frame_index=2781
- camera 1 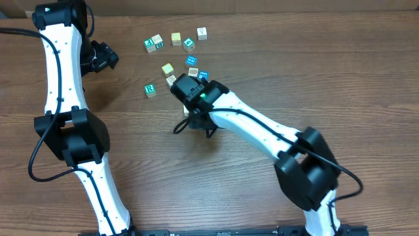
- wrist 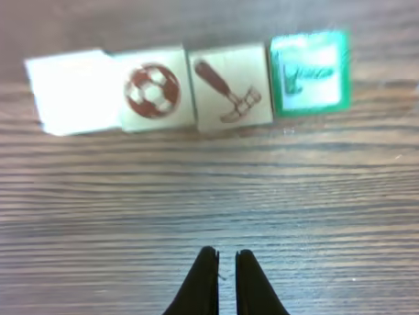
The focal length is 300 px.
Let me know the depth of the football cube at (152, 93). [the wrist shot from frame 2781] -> around 4.7 in
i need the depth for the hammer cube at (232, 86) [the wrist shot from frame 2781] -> around 4.5 in
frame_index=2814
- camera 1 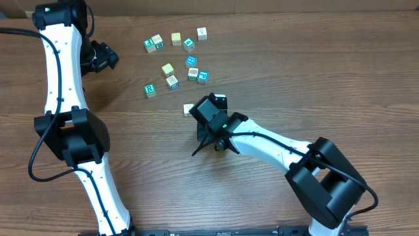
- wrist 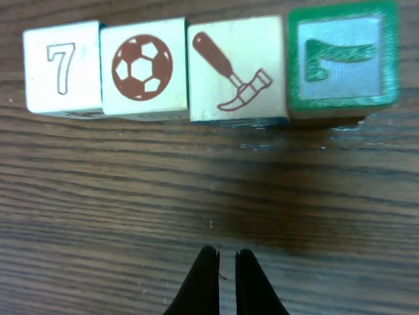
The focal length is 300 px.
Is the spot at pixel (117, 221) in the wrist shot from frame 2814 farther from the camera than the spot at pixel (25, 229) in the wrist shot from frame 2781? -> no
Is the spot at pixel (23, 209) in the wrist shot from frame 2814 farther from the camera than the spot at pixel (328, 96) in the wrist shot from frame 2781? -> yes
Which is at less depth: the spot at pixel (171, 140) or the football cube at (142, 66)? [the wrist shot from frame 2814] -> the football cube at (142, 66)
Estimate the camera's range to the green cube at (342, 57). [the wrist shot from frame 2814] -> around 3.2 in
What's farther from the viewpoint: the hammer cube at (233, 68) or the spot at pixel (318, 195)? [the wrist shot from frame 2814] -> the spot at pixel (318, 195)
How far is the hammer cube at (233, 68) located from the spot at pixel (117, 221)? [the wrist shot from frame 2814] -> around 3.4 in
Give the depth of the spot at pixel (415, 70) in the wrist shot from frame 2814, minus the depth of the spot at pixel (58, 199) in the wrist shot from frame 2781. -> -2.6 in
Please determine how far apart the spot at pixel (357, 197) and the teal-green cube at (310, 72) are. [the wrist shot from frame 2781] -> around 3.0 in
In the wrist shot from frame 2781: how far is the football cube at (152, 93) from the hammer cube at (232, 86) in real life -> around 1.2 in
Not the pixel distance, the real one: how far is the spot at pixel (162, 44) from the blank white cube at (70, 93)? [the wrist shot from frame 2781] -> around 1.9 in
